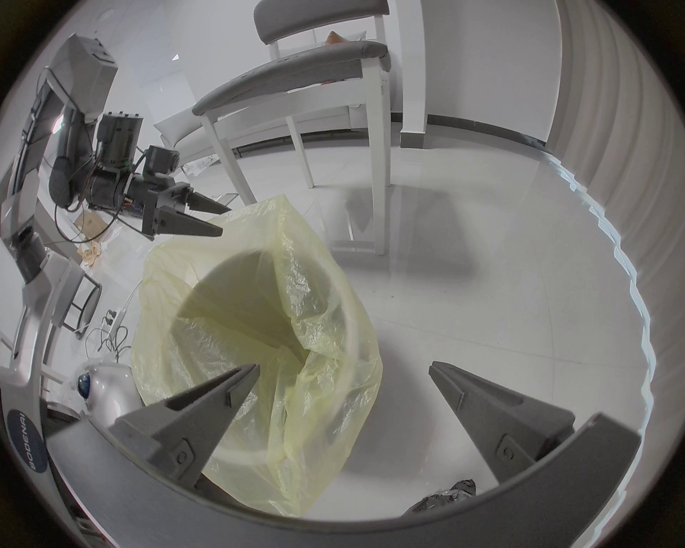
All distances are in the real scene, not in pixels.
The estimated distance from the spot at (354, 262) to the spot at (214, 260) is 345 mm.
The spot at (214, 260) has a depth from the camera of 211 mm.
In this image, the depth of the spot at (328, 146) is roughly 1106 mm.
